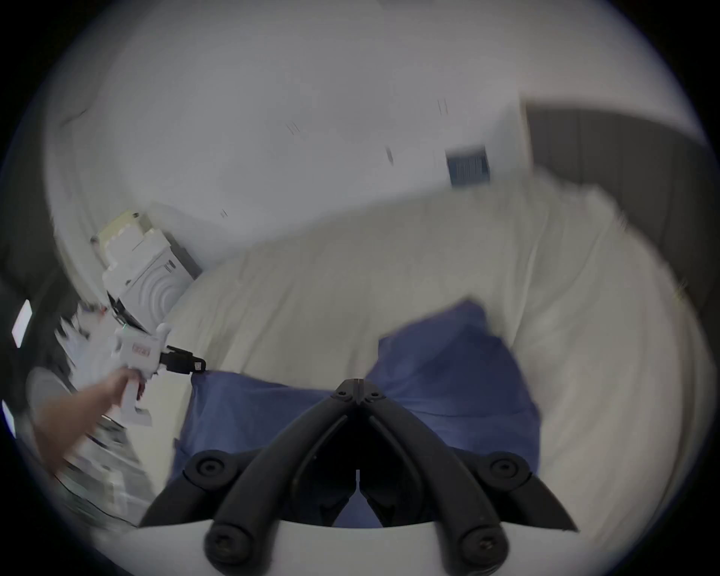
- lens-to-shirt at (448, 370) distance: 8.5 inches
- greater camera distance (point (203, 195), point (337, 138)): Point (203, 195)
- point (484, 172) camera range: 27.7 inches
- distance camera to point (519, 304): 9.4 inches
